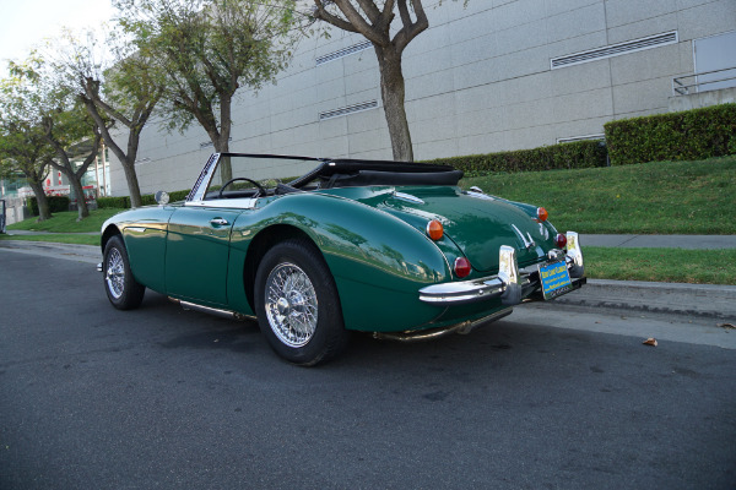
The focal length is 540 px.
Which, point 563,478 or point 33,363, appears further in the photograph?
point 33,363

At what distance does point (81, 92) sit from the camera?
2181 cm

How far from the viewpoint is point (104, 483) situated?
86.1 inches

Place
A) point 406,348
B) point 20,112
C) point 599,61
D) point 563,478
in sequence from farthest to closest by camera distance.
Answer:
point 20,112
point 599,61
point 406,348
point 563,478

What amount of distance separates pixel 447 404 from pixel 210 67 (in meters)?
15.6

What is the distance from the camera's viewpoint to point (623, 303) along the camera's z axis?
463 cm

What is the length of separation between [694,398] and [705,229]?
5841 millimetres

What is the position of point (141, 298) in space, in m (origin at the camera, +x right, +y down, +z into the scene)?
(-2.25, 0.53, 5.41)

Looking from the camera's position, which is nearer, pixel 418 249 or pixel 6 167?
pixel 418 249

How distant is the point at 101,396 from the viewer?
3146 mm

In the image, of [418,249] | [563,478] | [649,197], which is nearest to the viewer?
[563,478]

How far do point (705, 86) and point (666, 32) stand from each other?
1777mm

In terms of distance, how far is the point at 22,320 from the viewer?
211 inches

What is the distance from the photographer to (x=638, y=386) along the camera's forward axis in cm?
294

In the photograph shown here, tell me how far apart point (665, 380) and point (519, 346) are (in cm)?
96

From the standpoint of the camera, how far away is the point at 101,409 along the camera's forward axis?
9.68ft

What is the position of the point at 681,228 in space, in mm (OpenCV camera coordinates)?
(4534, -240, 7883)

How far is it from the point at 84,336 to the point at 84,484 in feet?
8.86

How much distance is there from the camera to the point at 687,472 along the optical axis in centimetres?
206

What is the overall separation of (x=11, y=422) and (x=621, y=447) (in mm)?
2975

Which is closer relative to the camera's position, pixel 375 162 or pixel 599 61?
pixel 375 162

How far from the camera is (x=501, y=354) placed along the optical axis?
11.8 ft

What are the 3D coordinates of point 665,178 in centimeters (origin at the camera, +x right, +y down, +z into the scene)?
(557, -125, 1020)
